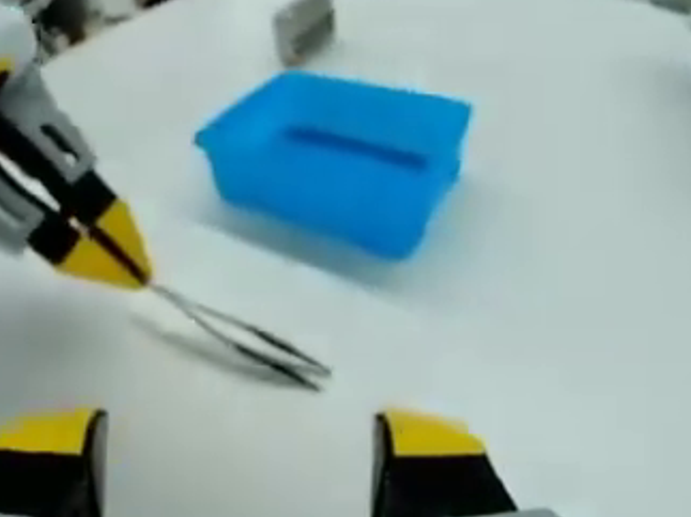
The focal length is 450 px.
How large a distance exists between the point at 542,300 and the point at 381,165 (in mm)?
162

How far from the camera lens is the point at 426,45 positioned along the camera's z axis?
0.526m

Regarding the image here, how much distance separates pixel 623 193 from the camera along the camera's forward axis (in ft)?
1.026

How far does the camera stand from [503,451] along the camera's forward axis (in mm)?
194

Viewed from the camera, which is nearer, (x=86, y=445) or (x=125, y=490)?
(x=86, y=445)

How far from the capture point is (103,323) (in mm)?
247

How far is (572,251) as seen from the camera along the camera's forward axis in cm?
27.7

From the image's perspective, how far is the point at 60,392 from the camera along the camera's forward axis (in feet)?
0.693

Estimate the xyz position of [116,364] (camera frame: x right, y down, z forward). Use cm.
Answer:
(-12.5, 6.4, 22.8)

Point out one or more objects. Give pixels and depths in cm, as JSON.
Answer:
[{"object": "small grey block", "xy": [304, 24], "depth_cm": 47.6}, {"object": "blue container", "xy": [336, 157], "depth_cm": 35.6}]

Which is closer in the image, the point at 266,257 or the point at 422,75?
the point at 266,257

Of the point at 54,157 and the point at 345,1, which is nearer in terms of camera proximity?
the point at 54,157

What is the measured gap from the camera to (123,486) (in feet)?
0.588

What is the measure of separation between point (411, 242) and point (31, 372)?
243 mm

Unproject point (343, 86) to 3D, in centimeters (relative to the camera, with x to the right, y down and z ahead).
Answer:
(0.2, -13.6, 34.3)

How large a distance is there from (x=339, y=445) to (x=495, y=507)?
0.140 metres

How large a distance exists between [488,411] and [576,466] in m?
0.057

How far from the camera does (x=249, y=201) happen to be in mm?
315
